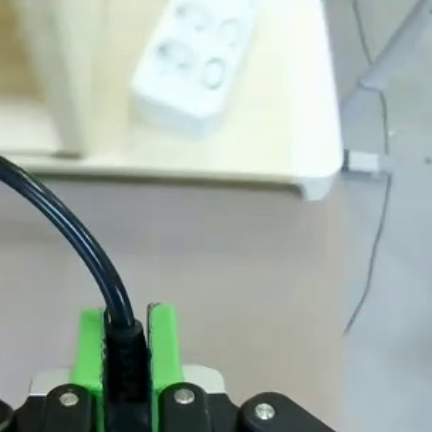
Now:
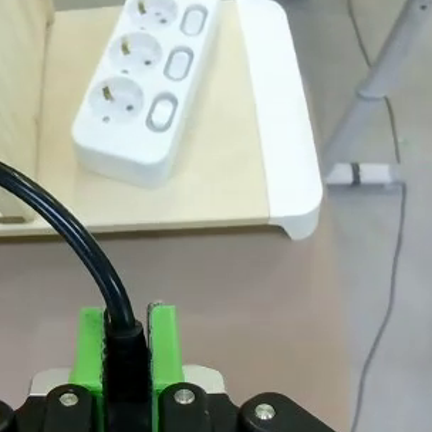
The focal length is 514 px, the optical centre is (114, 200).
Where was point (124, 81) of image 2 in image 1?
[179, 42]
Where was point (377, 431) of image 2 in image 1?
[348, 405]
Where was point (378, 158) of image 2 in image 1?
[368, 147]
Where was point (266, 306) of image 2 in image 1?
[281, 255]
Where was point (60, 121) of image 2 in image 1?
[114, 72]
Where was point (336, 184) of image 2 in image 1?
hidden
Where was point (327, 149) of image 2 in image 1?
hidden
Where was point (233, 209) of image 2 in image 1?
[265, 165]
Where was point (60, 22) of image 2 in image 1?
out of view
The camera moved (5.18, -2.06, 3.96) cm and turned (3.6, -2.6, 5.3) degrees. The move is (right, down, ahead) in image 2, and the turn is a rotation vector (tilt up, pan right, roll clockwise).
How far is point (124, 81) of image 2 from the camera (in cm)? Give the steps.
In image 1: (179, 42)
Lens distortion: too large to triangulate
Estimated depth: about 35.2 cm
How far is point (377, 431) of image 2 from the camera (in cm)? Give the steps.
In image 1: (348, 405)
Lens distortion: too large to triangulate
Estimated depth: about 106.8 cm
